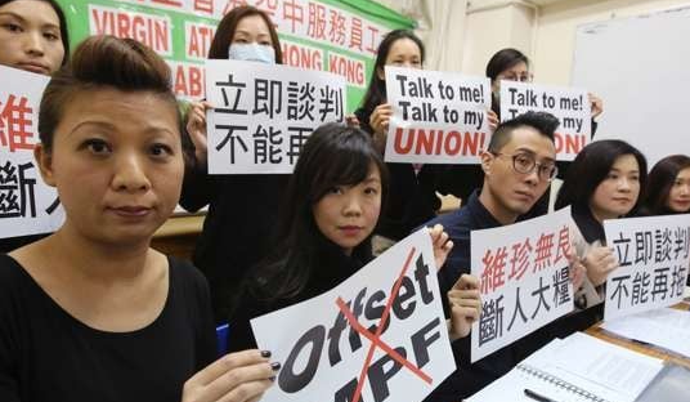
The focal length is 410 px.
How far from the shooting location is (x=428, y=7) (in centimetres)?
362

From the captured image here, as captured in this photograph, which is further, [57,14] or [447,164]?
[447,164]

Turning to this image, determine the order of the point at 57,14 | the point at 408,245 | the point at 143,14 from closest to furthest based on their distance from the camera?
the point at 408,245 < the point at 57,14 < the point at 143,14

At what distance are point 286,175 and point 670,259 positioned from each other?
1515 millimetres

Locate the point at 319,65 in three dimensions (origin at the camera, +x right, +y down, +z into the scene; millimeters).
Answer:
(-169, -953, 2906)

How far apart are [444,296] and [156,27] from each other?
6.69ft

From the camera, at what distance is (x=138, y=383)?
673mm

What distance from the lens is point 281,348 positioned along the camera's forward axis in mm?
711

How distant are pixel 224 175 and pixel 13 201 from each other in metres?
0.58

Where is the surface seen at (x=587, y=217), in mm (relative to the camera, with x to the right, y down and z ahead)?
(1029, 68, 1686)

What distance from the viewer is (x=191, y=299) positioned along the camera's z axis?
833mm

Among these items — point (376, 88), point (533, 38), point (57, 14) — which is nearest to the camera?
point (57, 14)

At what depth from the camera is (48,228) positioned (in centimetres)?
117

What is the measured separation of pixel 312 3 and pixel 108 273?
8.50 ft

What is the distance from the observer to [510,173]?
4.51ft

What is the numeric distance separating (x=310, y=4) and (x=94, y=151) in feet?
8.31

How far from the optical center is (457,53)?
3830 mm

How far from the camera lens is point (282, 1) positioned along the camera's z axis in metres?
2.68

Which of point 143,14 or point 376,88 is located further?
point 143,14

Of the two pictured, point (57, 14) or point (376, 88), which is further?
point (376, 88)

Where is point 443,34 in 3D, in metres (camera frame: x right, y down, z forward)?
(0.91, -1.53, 3.72)

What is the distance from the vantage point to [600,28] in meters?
3.22

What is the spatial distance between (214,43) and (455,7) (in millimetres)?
2886
